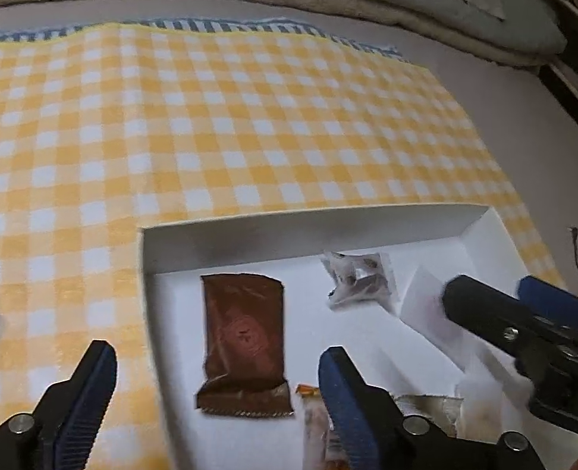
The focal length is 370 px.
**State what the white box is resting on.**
The white box is on a yellow and white checked cloth.

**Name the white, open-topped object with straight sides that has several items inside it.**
A white box

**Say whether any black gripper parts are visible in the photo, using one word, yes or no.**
Yes

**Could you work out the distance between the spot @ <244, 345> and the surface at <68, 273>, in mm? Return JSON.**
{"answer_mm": 111}

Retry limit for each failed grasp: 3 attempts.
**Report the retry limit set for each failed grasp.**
3 attempts

